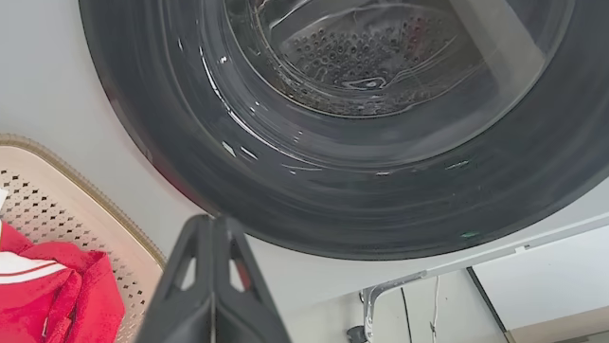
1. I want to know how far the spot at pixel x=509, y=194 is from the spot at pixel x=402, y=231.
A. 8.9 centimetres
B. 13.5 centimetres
A. 8.9 centimetres
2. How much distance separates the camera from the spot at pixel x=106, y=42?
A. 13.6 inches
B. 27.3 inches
A. 13.6 inches
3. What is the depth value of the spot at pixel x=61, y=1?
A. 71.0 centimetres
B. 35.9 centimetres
B. 35.9 centimetres
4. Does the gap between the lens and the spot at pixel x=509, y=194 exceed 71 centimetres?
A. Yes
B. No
B. No
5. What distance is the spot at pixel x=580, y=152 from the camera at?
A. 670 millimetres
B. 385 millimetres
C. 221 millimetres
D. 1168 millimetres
B. 385 millimetres
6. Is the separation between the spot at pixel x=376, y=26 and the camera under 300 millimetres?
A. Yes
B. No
B. No
